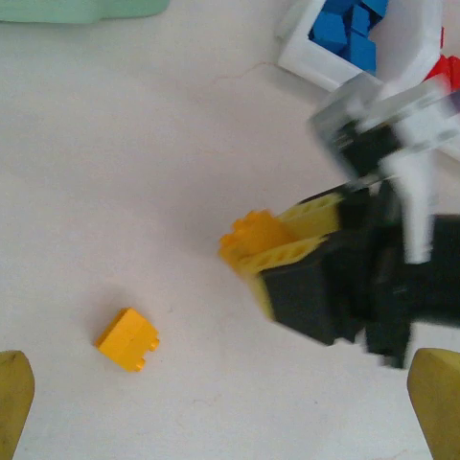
How far must you still advance to be level with the yellow two-stud brick near <253, 235>? (in centimeters)
=> Approx. 14 centimetres
Please report the left/right offset of the yellow two-stud brick near <253, 235> from the gripper. (in centimeters)
=> 2 centimetres right
